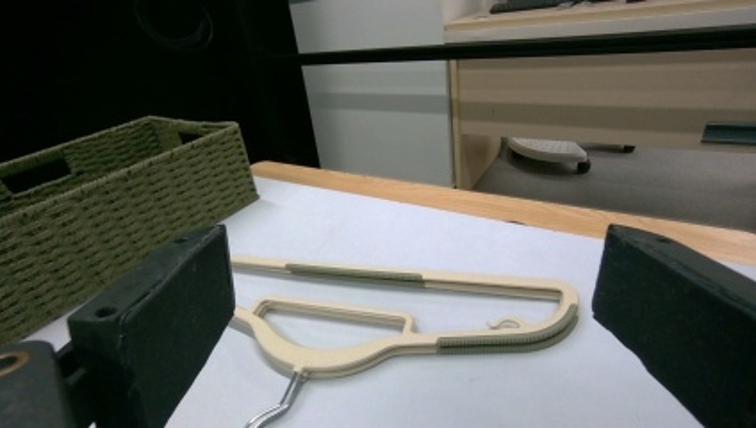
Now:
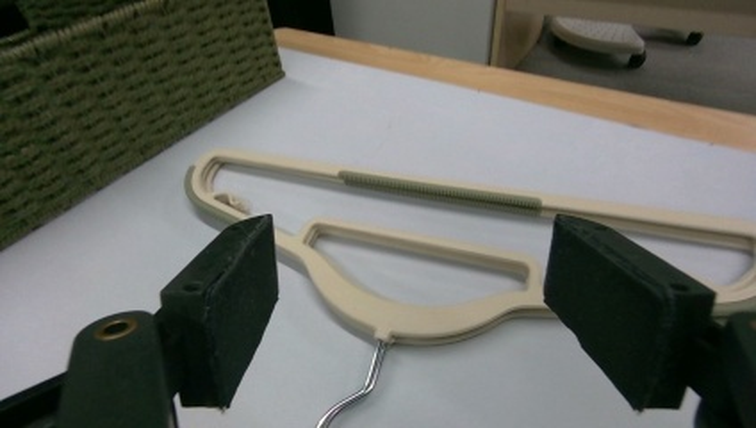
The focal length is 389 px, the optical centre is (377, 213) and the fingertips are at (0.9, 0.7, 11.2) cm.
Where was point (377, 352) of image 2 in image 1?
[295, 383]
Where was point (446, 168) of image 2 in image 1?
[365, 258]
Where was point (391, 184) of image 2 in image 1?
[322, 271]
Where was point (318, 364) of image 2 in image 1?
[253, 395]
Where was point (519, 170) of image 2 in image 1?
[416, 256]
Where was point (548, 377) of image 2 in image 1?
[411, 392]
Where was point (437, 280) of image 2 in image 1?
[344, 333]
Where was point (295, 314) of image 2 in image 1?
[242, 364]
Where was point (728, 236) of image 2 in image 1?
[545, 291]
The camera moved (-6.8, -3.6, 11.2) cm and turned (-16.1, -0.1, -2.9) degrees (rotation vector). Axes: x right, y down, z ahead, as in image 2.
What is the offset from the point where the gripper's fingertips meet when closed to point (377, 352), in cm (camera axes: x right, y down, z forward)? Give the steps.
Same point in image 1: (295, 383)
Lens distortion: small
Corrected for the turn = (295, 383) rotated by (16.1, 0.1, 2.9) degrees = (297, 260)
Disparity in y = 260 − 352 = -92 px
Pixels from centre = 260 − 213 = 47 px
Depth = (focal length × move down − pixels from centre × move ahead) / disparity = (389 × (-3.6) − 47 × 11.2) / (-92) = (-1400.4 − 526.4) / (-92) = -1926.8 / (-92) = 20.9 cm
Right of the camera = (x − centre x) × depth / focal length = (377 − 377) × 20.9 / 389 = 0.0 cm
Down from the camera = (y − centre y) × depth / focal length = (352 − 213) × 20.9 / 389 = 7.5 cm
From the fingertips = (right, down, depth) − fingertips = (0.0, 7.5, 20.9) − (0.9, 0.7, 11.2) = (-0.9, 6.8, 9.7) cm
Would closing now pinch that exact spot? no
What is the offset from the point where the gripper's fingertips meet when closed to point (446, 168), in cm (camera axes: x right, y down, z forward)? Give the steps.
Same point in image 1: (365, 258)
Lens distortion: small
Corrected for the turn = (365, 258) rotated by (16.1, 0.1, 2.9) degrees = (366, 147)
Disparity in x = 366 − 446 = -80 px
Pixels from centre = 366 − 377 = -11 px
Depth = (focal length × move right − pixels from centre × move ahead) / disparity = (389 × (-6.8) − (-11) × 11.2) / (-80) = (-2645.2 − (-123.2)) / (-80) = -2522 / (-80) = 31.5 cm
Right of the camera = (x − centre x) × depth / focal length = (446 − 377) × 31.5 / 389 = 5.6 cm
Down from the camera = (y − centre y) × depth / focal length = (168 − 213) × 31.5 / 389 = -3.6 cm
From the fingertips = (right, down, depth) − fingertips = (5.6, -3.6, 31.5) − (0.9, 0.7, 11.2) = (4.7, -4.3, 20.3) cm
Would closing now pinch that exact spot? no
